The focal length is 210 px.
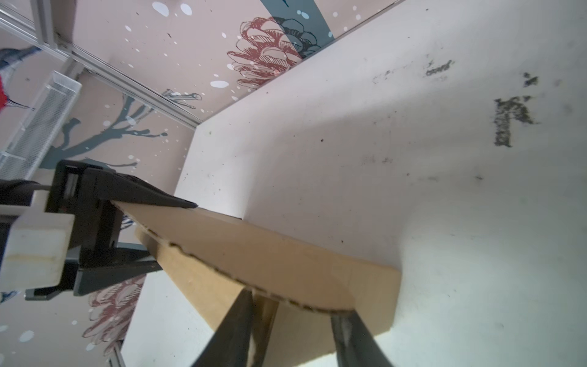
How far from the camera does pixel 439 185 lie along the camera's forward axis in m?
0.203

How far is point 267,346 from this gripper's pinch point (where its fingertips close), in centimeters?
1.9

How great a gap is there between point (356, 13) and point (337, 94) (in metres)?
0.163

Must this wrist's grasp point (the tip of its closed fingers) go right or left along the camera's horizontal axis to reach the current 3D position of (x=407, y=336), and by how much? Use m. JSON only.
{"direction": "right", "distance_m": 0.102}

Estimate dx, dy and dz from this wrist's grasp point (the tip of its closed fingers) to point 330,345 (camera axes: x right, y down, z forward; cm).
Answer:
(2.2, 3.5, 1.9)

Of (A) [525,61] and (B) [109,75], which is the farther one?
(B) [109,75]

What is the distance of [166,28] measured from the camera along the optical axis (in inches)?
19.48

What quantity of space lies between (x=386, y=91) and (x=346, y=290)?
26.5cm

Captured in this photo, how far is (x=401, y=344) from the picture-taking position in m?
0.183

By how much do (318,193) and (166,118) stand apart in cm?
74.4

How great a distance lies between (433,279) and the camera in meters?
0.183

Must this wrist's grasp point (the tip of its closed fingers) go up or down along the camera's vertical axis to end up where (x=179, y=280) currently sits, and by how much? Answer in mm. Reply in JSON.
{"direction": "down", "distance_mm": 19}

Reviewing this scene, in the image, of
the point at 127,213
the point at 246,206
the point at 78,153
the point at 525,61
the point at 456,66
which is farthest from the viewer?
the point at 78,153

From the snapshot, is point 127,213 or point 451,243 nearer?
point 127,213

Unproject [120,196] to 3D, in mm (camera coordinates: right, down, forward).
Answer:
(-149, 13, 179)

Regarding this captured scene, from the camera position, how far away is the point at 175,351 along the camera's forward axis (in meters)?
0.410

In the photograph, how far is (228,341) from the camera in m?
0.065

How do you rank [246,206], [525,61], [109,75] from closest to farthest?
[525,61] → [246,206] → [109,75]

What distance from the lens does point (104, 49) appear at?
1.934 feet

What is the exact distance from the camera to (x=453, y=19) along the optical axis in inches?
9.72

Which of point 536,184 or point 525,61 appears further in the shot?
point 525,61

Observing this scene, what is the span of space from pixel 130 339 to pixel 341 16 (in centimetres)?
90.7

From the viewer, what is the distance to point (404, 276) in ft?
0.649

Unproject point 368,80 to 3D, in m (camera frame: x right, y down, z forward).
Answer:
(0.111, -0.137, 0.304)

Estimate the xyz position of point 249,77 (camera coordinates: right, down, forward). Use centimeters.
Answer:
(-12.0, -26.9, 57.6)

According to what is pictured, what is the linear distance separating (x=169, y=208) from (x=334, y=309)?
182 millimetres

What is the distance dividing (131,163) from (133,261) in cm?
65.5
